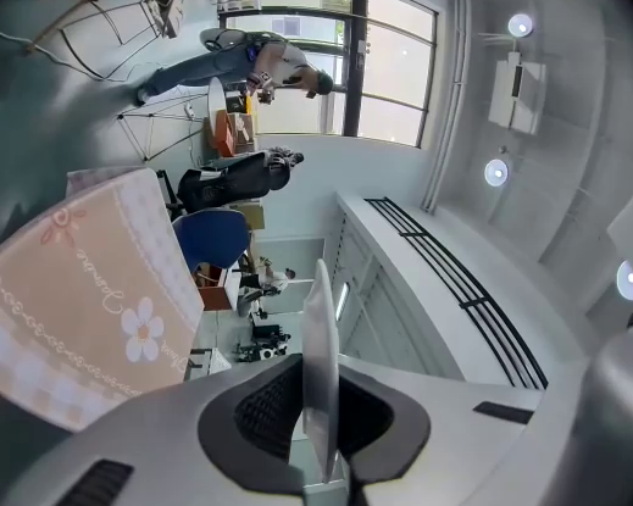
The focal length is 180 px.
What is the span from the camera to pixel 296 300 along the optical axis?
18.672 feet

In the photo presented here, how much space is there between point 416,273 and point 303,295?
411.3cm

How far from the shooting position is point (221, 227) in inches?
41.94

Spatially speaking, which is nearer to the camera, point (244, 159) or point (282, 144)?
point (244, 159)

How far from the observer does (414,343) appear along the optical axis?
1.960m

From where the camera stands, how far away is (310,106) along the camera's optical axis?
9.833 ft

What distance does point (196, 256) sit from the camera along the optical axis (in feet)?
3.614

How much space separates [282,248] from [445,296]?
139.32 inches

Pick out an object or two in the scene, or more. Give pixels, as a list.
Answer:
- pink cloth (84, 309)

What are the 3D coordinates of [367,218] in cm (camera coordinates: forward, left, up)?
(288.7, -81.9, 54.9)

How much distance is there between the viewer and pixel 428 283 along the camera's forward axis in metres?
1.833

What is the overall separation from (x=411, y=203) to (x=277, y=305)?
4.868 meters

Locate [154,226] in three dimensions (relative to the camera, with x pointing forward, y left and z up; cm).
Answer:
(42.0, 46.7, 8.5)

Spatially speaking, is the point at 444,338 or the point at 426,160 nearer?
the point at 444,338

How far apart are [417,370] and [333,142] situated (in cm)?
389.5

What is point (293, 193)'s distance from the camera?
11.996 feet

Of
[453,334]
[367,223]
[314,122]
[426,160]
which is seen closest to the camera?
[453,334]

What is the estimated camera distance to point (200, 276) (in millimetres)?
1833
